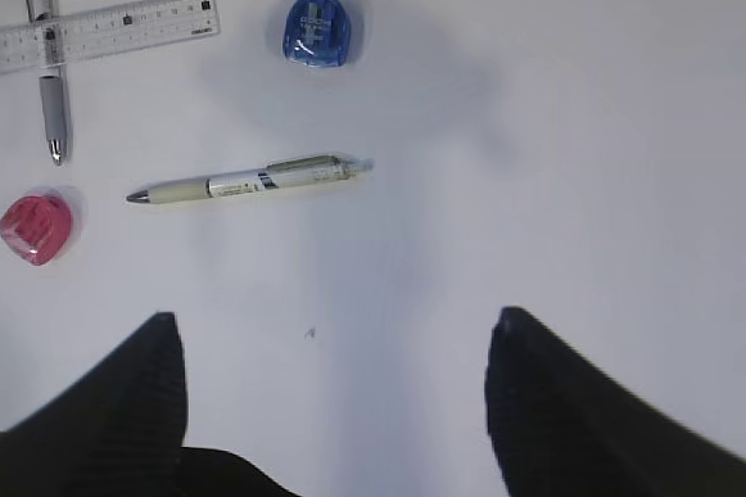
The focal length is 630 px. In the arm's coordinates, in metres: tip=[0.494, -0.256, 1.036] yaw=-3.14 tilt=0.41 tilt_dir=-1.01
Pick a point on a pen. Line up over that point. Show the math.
Pen: at (319, 168)
Going straight down, the gripper lands at: (418, 204)
Gap right in the image ≈ -0.056 m
Gap up in the image ≈ 0.020 m
Image right, in the arm's axes = (cos(yaw), sin(yaw)) = (cos(-3.14), sin(-3.14)) = (-1.000, -0.002)
Image up, in the arm's axes = (-sin(yaw), cos(yaw)) = (0.002, -1.000)
Move = gap right · image right + gap up · image up = -0.056 · (-1.000, -0.002) + 0.020 · (0.002, -1.000) = (0.056, -0.020) m
Goal = tip + move = (0.494, -0.256) + (0.056, -0.020) = (0.550, -0.276) m
Distance to move = √(0.056² + (-0.020)²) = 0.059 m
Lined up before the move (within 0.02 m)? 0.059 ≥ 0.02, so no
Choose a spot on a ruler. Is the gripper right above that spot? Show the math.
Ruler: at (136, 26)
Going straight down, the gripper lands at: (418, 204)
Gap right in the image ≈ -0.177 m
Gap up in the image ≈ 0.107 m
Image right, in the arm's axes = (cos(yaw), sin(yaw)) = (cos(-3.14), sin(-3.14)) = (-1.000, -0.002)
Image up, in the arm's axes = (-sin(yaw), cos(yaw)) = (0.002, -1.000)
Move = gap right · image right + gap up · image up = -0.177 · (-1.000, -0.002) + 0.107 · (0.002, -1.000) = (0.177, -0.107) m
Goal = tip + move = (0.494, -0.256) + (0.177, -0.107) = (0.671, -0.363) m
Distance to move = √(0.177² + (-0.107)²) = 0.207 m
Lined up (within 0.02 m)? 0.207 ≥ 0.02, so no
